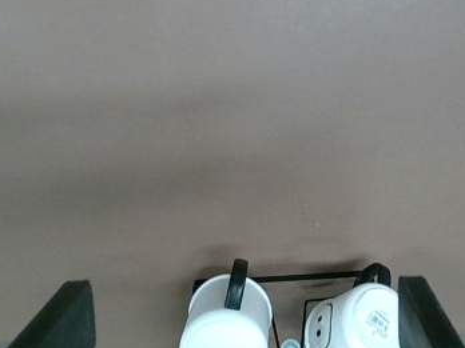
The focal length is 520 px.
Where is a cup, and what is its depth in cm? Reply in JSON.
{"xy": [226, 334], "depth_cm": 49.5}
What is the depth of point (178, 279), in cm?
64.9
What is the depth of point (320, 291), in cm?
65.4
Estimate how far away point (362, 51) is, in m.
0.610
